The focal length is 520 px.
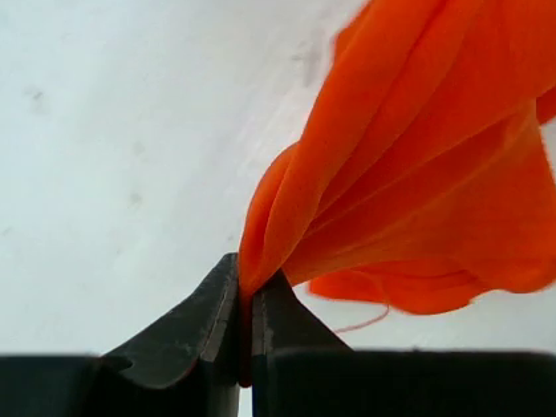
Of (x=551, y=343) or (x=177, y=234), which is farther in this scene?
(x=177, y=234)

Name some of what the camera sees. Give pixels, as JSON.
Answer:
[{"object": "cloth", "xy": [449, 118]}]

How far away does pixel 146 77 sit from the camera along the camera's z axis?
0.284m

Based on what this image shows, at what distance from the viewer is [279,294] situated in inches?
4.30

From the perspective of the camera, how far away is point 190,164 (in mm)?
291

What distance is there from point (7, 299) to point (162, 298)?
120mm

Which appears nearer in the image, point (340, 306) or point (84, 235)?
point (340, 306)

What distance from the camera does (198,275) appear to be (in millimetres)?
309

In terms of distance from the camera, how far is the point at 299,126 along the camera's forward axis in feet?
0.885

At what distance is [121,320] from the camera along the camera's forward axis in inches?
13.07

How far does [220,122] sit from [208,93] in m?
0.017

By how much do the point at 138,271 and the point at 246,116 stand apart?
12.0 cm

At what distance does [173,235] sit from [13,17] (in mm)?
156

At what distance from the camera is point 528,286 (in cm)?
25.0

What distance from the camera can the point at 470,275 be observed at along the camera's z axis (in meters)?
0.244

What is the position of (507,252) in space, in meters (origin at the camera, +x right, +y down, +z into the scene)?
(0.101, 0.020, 0.228)

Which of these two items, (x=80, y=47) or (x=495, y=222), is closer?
(x=495, y=222)

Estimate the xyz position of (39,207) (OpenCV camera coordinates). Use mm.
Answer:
(-152, 0, 326)
